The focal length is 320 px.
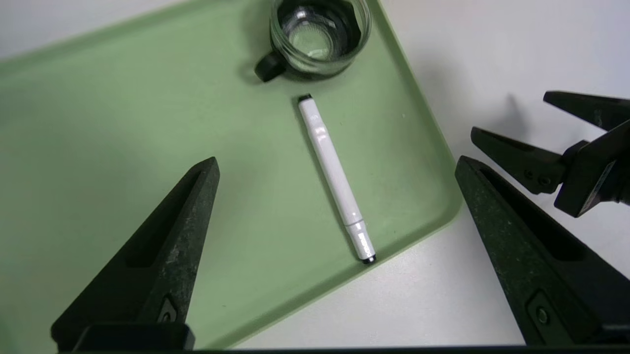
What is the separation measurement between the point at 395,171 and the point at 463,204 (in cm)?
7.6

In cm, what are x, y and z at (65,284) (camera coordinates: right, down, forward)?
(-19.1, 8.5, 24.3)

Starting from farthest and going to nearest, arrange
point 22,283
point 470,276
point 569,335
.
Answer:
point 470,276 → point 22,283 → point 569,335

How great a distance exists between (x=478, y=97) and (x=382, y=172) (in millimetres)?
132

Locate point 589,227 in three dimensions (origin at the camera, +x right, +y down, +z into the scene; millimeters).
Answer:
(295, 56, 333)

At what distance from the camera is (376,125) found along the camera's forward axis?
297 millimetres

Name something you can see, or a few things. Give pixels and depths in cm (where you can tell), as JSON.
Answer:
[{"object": "white marker", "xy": [334, 177], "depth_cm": 27.4}, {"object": "green tray", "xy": [99, 123], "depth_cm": 25.5}, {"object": "small glass cup", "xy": [320, 34]}]

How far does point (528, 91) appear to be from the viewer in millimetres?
332

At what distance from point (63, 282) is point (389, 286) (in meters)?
0.267

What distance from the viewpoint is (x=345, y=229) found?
28.5 centimetres

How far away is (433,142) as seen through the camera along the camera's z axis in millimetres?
304

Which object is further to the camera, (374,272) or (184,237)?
(374,272)

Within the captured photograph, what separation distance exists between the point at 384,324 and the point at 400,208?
0.106 m

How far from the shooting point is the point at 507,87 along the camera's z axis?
0.328 m

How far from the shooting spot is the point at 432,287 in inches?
11.65

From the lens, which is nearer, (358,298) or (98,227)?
(98,227)

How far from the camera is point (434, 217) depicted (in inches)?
11.81

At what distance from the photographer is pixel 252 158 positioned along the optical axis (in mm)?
275
